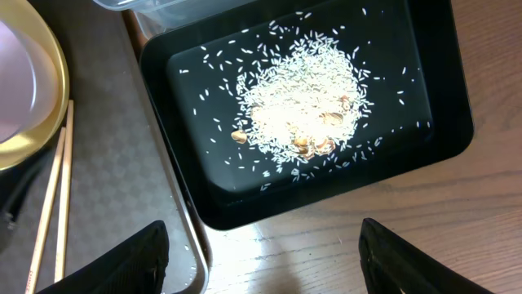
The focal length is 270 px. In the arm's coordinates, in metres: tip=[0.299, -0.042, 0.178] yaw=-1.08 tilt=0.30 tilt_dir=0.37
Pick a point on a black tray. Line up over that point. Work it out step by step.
Black tray: pixel (406, 28)
Going straight down, the gripper lands at: (252, 155)
Offset right in the picture ≈ 0.155 m
Offset up in the picture ≈ 0.130 m
Picture right, in the arm's axes = (cos(yaw), sin(yaw)) = (cos(-1.08), sin(-1.08)) = (0.471, -0.882)
Picture up, in the arm's axes = (-sin(yaw), cos(yaw)) = (0.882, 0.471)
Move = offset right · picture right + offset up · picture up = 0.155 · (0.471, -0.882) + 0.130 · (0.882, 0.471) = (0.188, -0.075) m
Goal = tip + move = (0.299, -0.042) + (0.188, -0.075) = (0.487, -0.117) m
Length of the move = √(0.188² + (-0.075)²) = 0.202 m
Lined up to begin with (within 0.02 m)? 0.202 ≥ 0.02, so no
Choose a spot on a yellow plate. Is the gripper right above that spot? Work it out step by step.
Yellow plate: pixel (20, 16)
Going straight down, the gripper lands at: (252, 155)
Offset right in the picture ≈ -0.208 m
Offset up in the picture ≈ 0.129 m
Picture right, in the arm's axes = (cos(yaw), sin(yaw)) = (cos(-1.08), sin(-1.08)) = (0.471, -0.882)
Picture up, in the arm's axes = (-sin(yaw), cos(yaw)) = (0.882, 0.471)
Move = offset right · picture right + offset up · picture up = -0.208 · (0.471, -0.882) + 0.129 · (0.882, 0.471) = (0.016, 0.244) m
Goal = tip + move = (0.299, -0.042) + (0.016, 0.244) = (0.315, 0.202) m
Length of the move = √(0.016² + 0.244²) = 0.245 m
Lined up (within 0.02 m)? 0.245 ≥ 0.02, so no
